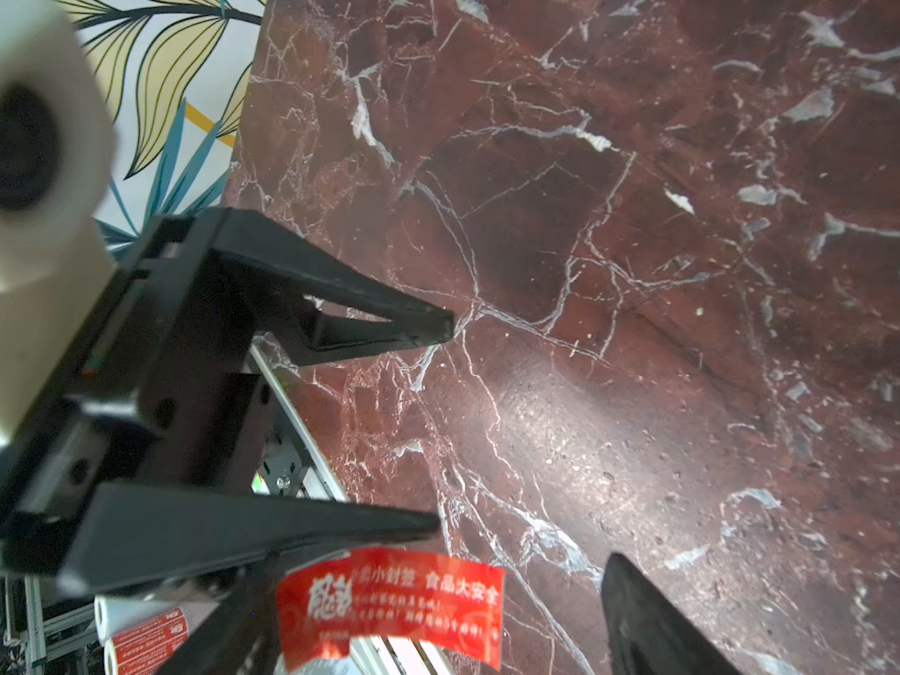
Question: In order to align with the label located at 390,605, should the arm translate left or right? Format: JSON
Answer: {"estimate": "left"}

